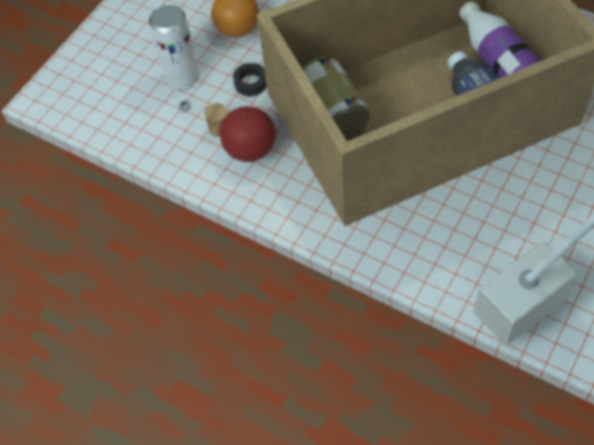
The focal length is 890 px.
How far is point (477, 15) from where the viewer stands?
1.30m

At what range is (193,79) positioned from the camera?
1.35 meters

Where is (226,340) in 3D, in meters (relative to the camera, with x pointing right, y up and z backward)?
(-0.153, -0.257, -1.952)

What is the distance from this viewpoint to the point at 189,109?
134.2 cm

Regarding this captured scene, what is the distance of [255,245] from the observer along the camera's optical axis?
2.07m

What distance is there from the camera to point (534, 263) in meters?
1.09

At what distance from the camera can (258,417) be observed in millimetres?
1858

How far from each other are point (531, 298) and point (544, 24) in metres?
0.41

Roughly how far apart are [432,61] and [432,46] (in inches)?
1.20

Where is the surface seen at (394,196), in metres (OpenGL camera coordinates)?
(0.132, 0.035, -1.213)

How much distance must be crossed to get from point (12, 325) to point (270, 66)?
1060 millimetres

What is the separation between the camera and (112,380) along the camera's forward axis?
6.303 feet

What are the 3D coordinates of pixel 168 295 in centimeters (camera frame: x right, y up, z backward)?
(-29.0, -16.4, -201.9)

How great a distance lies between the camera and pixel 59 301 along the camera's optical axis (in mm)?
2028

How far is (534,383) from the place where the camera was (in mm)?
1856
